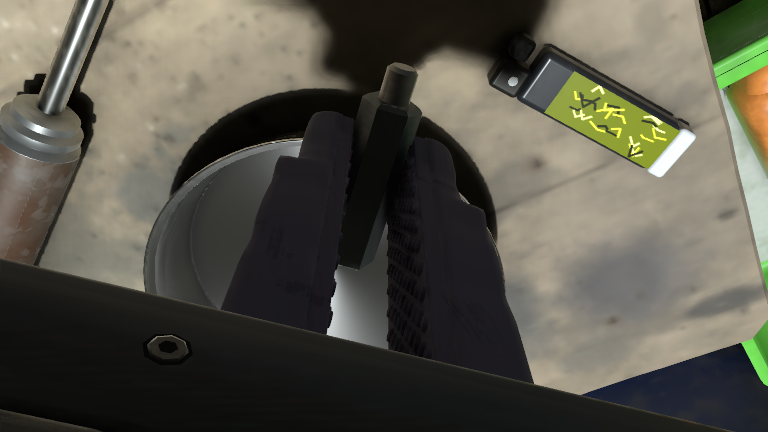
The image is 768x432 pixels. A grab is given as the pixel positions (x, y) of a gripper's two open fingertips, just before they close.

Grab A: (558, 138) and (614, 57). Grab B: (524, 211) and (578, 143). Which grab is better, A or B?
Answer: A

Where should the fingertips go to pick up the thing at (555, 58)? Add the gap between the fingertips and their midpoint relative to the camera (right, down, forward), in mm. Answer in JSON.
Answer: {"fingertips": [[556, 146], [627, 53]], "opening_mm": 46, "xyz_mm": [83, -46, 274]}

